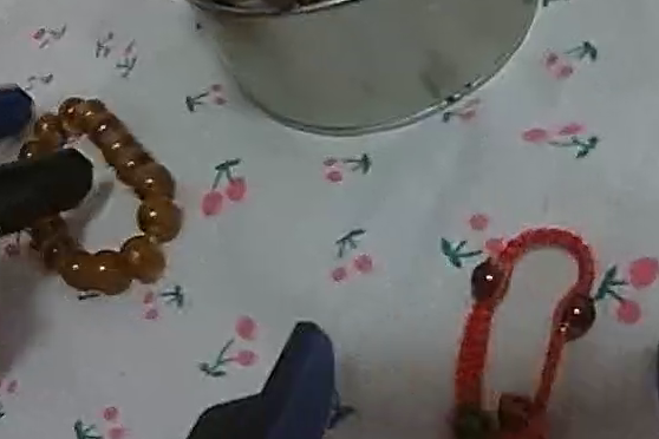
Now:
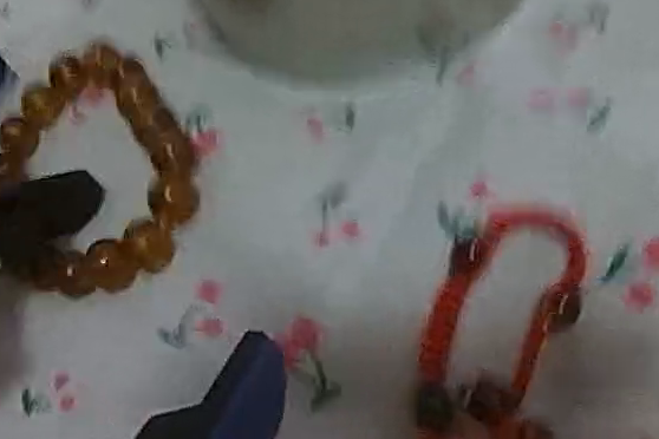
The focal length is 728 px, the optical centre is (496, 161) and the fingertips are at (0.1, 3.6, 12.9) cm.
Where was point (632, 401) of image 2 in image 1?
[625, 411]
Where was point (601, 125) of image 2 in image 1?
[592, 151]
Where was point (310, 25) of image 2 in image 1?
[325, 79]
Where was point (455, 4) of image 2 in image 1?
[455, 48]
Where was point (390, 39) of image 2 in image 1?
[399, 86]
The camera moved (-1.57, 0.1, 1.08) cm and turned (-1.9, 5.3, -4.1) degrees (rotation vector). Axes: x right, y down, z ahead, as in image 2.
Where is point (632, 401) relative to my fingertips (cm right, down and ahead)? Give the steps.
Same point in image 1: (625, 411)
Lens distortion: large, but it has little effect on this depth
With the camera's turn undone = (625, 411) rotated by (1.9, -5.3, 4.1) degrees = (539, 388)
Disparity in x = 539 - 632 = -93 px
Pixels from centre = 539 - 496 = 43 px
Depth = (focal length · move right - pixels from centre · move ahead) / disparity = (728 · (-1.57) - 43 · 1.08) / (-93) = (-1142.96 - 46.44) / (-93) = -1189.4 / (-93) = 12.8 cm
Right of the camera ≈ 2.5 cm
Down from the camera ≈ 4.5 cm
From the fingertips = (right, down, depth) - fingertips = (2.5, 4.5, 12.8) - (0.1, 3.6, 12.9) = (2.4, 0.9, -0.1) cm
Between the fingers? maybe
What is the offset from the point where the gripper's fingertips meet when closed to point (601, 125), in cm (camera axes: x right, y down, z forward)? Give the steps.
Same point in image 1: (592, 151)
Lens distortion: small
With the camera's turn undone = (592, 151) rotated by (1.9, -5.3, 4.1) degrees = (526, 131)
Disparity in x = 526 - 601 = -75 px
Pixels from centre = 526 - 496 = 30 px
Depth = (focal length · move right - pixels from centre · move ahead) / disparity = (728 · (-1.57) - 30 · 1.08) / (-75) = (-1142.96 - 32.4) / (-75) = -1175.36 / (-75) = 15.7 cm
Right of the camera = (x - centre x) · depth / focal length = (601 - 496) · 15.7 / 728 = 2.3 cm
Down from the camera = (y - centre y) · depth / focal length = (125 - 161) · 15.7 / 728 = -0.8 cm
From the fingertips = (right, down, depth) - fingertips = (2.3, -0.8, 15.7) - (0.1, 3.6, 12.9) = (2.2, -4.4, 2.8) cm
Between the fingers? no
